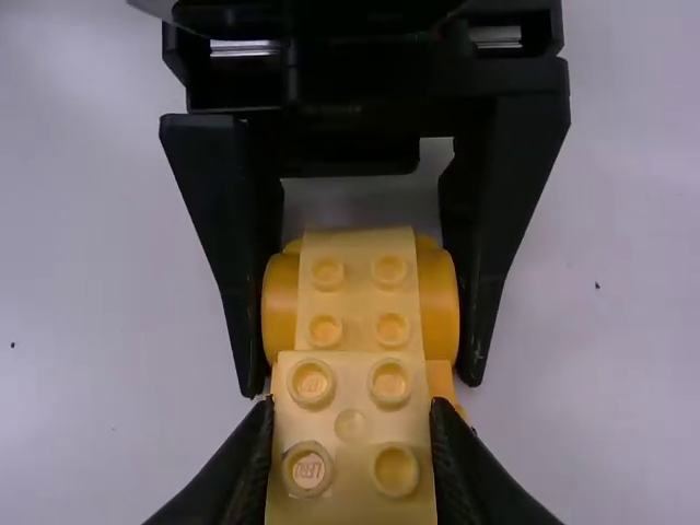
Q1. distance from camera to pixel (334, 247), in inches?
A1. 5 inches

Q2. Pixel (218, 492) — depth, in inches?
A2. 2 inches

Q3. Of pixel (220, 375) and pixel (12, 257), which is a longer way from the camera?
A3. pixel (12, 257)

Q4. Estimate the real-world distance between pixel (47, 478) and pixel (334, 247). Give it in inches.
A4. 5 inches

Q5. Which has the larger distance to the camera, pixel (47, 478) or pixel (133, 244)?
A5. pixel (133, 244)

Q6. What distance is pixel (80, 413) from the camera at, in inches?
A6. 5 inches

